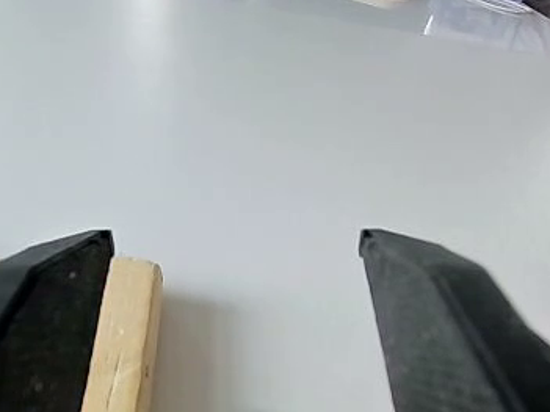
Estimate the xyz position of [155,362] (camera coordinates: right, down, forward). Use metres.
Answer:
(-0.037, 0.049, 0.146)

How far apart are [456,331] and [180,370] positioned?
0.105m

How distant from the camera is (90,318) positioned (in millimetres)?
88

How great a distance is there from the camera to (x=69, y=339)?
7.7 cm

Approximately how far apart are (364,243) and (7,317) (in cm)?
6.9

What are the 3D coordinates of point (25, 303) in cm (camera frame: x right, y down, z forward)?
(-3.4, 1.3, 6.4)

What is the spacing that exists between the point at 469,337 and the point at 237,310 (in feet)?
0.385

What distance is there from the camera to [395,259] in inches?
3.32

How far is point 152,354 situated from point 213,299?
0.113ft

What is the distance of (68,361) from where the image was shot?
0.077 m

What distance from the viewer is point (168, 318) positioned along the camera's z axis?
0.161 metres

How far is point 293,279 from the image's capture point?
18.9 centimetres

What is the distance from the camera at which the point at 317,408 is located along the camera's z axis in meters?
0.146

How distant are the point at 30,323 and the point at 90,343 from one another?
2.5 centimetres

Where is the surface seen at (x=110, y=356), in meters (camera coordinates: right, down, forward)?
(-0.048, 0.043, 0.135)

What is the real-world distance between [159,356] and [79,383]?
2.72 inches

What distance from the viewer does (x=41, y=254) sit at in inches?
3.02

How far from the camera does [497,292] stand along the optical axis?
0.069 m
